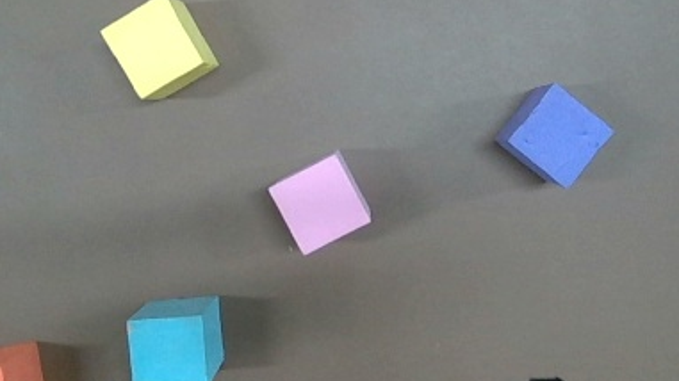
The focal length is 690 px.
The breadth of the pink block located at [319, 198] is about 6 cm.
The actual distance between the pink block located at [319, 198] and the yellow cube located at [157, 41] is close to 17 cm.
